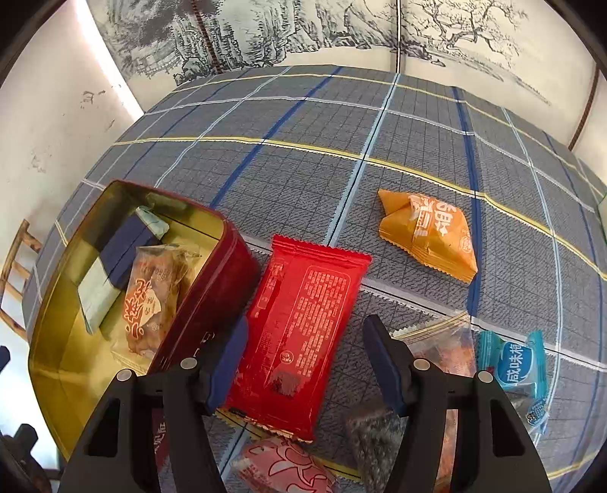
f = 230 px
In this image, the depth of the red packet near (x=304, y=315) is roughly 5 in.
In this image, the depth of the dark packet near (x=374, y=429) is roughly 4 in.
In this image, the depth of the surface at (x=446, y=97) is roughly 10 in.
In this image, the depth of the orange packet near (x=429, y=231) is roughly 4 in.
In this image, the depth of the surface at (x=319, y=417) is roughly 4 in.
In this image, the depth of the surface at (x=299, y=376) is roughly 4 in.
